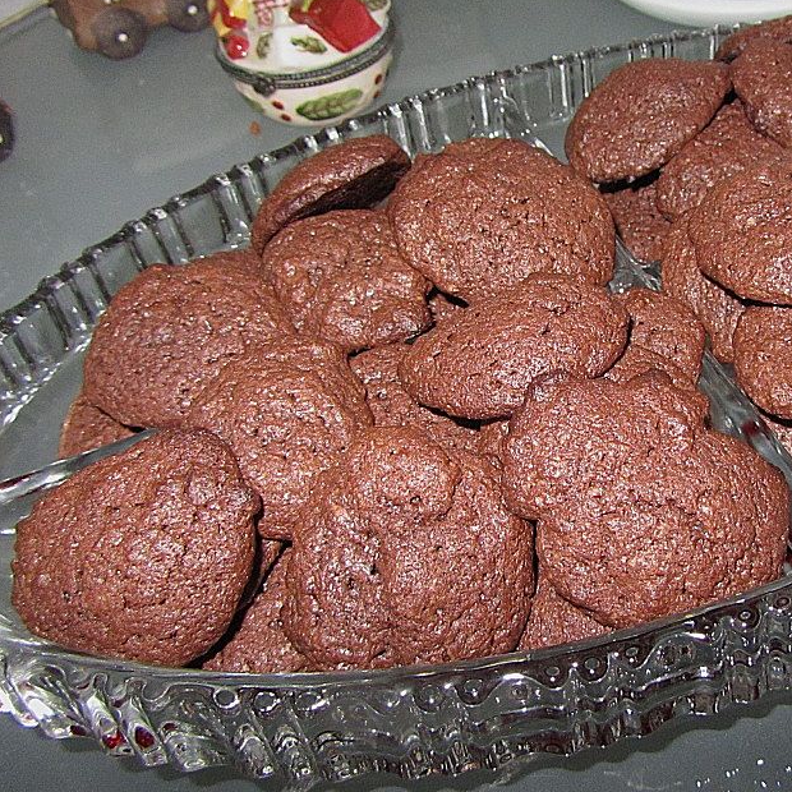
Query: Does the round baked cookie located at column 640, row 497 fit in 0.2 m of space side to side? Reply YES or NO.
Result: YES.
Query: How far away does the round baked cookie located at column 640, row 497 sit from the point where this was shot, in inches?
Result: 13.0
